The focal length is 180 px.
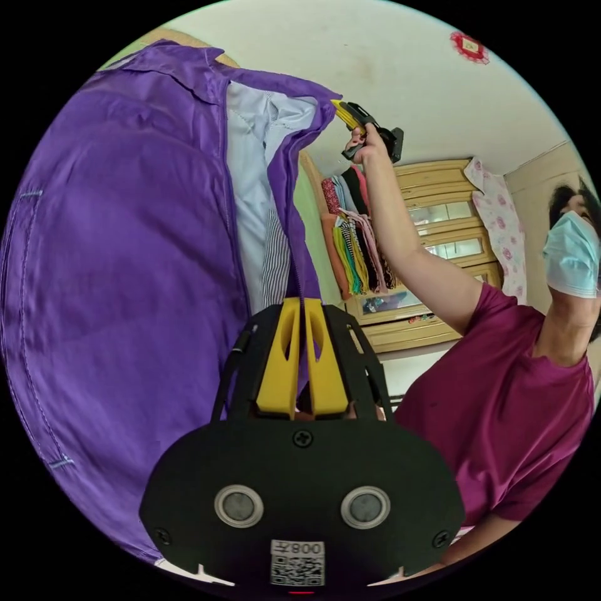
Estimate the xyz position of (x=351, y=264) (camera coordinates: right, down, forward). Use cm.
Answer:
(29.8, -25.7, 102.8)

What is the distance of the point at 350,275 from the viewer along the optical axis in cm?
105.1

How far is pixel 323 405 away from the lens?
0.206 feet

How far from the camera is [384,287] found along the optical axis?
39.24 inches

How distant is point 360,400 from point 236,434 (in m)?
0.048

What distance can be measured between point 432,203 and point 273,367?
2.439 metres

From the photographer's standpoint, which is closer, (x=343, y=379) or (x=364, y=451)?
(x=364, y=451)

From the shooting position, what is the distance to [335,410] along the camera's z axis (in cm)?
6.2

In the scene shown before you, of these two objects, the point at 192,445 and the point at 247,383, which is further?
the point at 247,383

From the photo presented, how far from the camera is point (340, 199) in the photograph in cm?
139.0

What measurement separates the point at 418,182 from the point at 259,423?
8.055 feet

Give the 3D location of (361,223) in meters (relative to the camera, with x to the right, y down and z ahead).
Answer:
(0.349, -0.491, 0.941)

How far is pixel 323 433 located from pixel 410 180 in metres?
2.420

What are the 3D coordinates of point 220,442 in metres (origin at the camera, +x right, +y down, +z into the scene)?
(-0.027, 0.044, 0.044)

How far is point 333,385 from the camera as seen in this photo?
7.0 centimetres

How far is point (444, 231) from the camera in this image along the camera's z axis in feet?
5.288

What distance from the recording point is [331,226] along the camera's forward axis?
1004mm

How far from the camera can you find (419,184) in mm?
1470

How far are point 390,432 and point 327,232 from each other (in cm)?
109.9

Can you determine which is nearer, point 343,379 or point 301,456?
point 301,456
